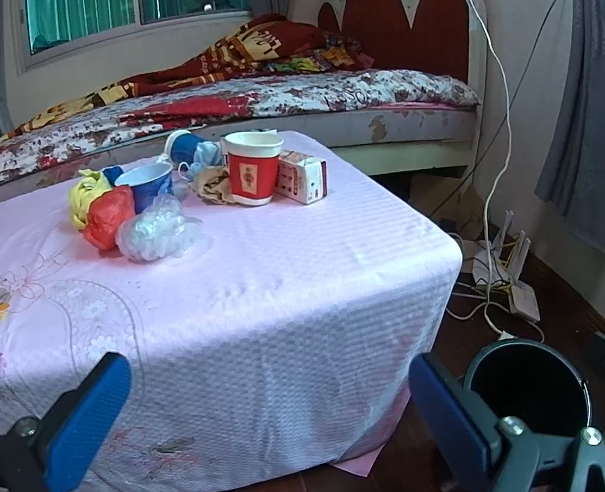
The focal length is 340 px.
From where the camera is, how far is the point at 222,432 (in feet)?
1.063

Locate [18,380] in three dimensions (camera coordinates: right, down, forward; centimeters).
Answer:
(-25.1, 11.9, 19.8)

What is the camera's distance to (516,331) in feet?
2.502

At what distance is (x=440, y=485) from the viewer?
0.453 meters

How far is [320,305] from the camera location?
276 millimetres

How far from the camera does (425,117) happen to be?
92.2cm

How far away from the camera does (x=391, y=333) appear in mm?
324

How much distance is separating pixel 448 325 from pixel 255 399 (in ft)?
2.185

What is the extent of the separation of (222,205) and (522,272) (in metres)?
1.025

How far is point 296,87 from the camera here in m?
0.828

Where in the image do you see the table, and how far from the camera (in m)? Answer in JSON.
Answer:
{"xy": [179, 314], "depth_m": 0.258}

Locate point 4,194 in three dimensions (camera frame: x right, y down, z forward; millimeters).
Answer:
(-736, -142, 576)

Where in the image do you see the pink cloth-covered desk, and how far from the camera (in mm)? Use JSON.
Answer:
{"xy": [222, 281], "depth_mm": 292}

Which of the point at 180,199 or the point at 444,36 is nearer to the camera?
the point at 180,199

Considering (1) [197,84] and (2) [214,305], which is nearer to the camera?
(2) [214,305]

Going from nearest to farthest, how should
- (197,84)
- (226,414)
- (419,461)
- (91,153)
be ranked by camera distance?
(226,414)
(419,461)
(91,153)
(197,84)

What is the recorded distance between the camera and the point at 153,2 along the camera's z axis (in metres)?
1.603

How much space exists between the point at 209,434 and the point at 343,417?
0.174 metres

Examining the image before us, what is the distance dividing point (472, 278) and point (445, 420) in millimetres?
995
